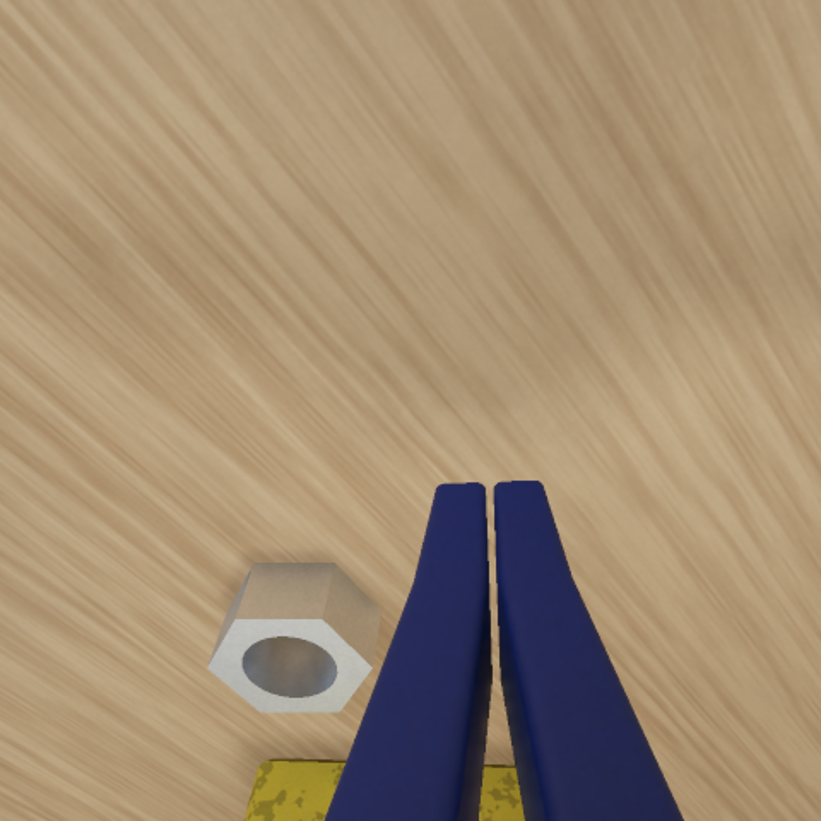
How far ahead of the fingertips, in the direction they point, is the nut @ <289, 662>?
A. 28 mm
B. 118 mm
C. 244 mm
D. 57 mm
A
How close are the fingertips to the point at <14, 173>, distance-wise?
A. 56 mm
B. 81 mm
C. 116 mm
D. 167 mm
B
Tell me how far into the scene the point at <765, 702> sits, measured from the camera.
A. 836 mm
B. 386 mm
C. 178 mm
C
In which lateral direction, left or right, does the nut @ <289, 662> sit relative to the gripper?
A. right
B. left
B
How far do I need to slide sideways to line up with the point at <765, 702>?
A. left: 58 mm
B. right: 58 mm
B
